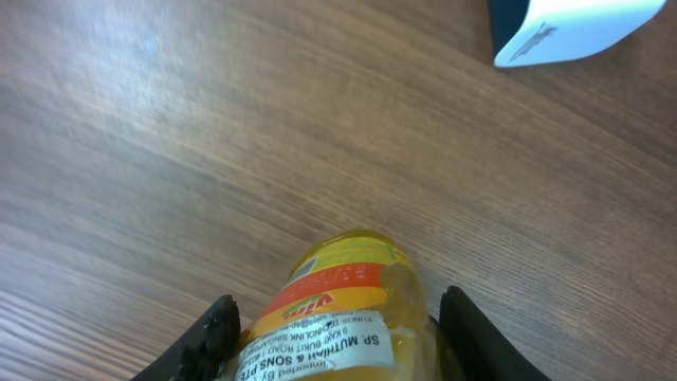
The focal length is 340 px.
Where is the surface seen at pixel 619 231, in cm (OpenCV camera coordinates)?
(21.7, 3.1, 26.2)

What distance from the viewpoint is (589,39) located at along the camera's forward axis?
0.227m

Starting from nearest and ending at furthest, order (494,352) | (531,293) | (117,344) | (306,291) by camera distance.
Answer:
(494,352) < (306,291) < (117,344) < (531,293)

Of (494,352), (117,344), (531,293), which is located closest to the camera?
(494,352)

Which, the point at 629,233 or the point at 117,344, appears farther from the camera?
the point at 629,233

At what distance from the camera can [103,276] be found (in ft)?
0.734

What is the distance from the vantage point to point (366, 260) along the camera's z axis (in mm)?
98

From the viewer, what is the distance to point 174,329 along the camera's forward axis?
22.8 cm

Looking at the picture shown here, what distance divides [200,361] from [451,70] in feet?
0.803

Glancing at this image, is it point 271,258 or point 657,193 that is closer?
point 271,258

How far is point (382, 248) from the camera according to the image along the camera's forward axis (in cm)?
10.7

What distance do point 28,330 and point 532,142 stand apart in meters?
0.370

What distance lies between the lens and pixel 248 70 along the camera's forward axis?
236 mm

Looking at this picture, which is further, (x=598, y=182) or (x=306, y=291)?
(x=598, y=182)

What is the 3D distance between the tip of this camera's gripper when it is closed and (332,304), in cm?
1.7

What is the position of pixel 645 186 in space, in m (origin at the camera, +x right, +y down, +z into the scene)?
(0.240, -0.003, 0.265)

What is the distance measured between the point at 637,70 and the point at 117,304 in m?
0.417

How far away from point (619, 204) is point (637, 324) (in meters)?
0.093

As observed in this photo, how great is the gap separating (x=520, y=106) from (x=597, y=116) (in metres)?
0.063

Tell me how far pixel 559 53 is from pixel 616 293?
0.612ft

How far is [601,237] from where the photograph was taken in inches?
10.26

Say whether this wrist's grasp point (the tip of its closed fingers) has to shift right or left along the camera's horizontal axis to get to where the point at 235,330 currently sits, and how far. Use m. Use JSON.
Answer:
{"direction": "left", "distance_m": 0.027}

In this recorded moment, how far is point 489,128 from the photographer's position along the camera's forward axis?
0.829 feet

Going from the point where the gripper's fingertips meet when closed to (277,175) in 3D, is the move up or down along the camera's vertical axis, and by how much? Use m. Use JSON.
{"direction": "up", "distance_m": 0.045}

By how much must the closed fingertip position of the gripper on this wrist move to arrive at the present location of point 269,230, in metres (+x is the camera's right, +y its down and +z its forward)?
(-0.047, -0.007, 0.140)

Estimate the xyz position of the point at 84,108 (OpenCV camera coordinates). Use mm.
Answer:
(-168, -55, 225)

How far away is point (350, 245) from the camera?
0.353ft
